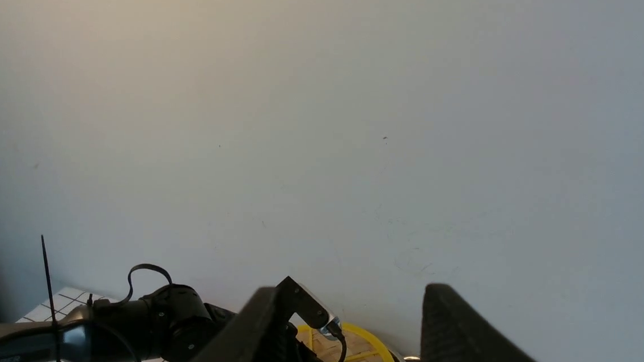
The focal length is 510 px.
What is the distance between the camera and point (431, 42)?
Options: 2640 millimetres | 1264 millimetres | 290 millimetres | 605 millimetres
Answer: 605 millimetres
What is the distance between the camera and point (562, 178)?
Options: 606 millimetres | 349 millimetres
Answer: 606 millimetres
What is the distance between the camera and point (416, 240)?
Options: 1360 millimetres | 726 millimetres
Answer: 726 millimetres
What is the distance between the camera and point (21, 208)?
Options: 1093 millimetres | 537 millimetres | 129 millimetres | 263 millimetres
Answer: 1093 millimetres
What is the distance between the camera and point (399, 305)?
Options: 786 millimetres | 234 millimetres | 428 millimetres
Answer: 786 millimetres
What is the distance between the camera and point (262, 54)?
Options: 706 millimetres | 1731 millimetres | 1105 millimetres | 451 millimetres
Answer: 706 millimetres
